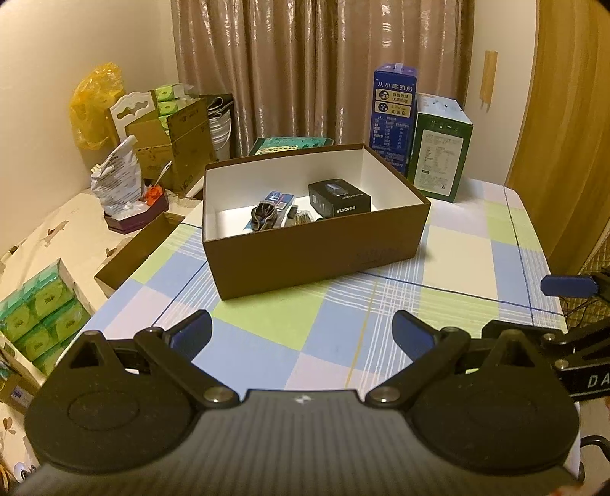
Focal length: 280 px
Query: depth from camera for the blue milk carton at pixel (393, 115)
[mm] A rough figure will do. Digits only.
Result: 543
Query: Pixel (417, 65) is how far from the camera (mm)? A rough figure will do. Digits only.
Result: 1189
Query: Need the camera-distance difference: pixel (140, 53) minus pixel (525, 248). [mm] A rough figure will do. Digits only.
Result: 825
Query: Next, the distance between the shorter green carton at pixel (440, 160) and the blue milk carton at pixel (393, 115). [mm] A rough figure will do. Digits only.
Result: 147
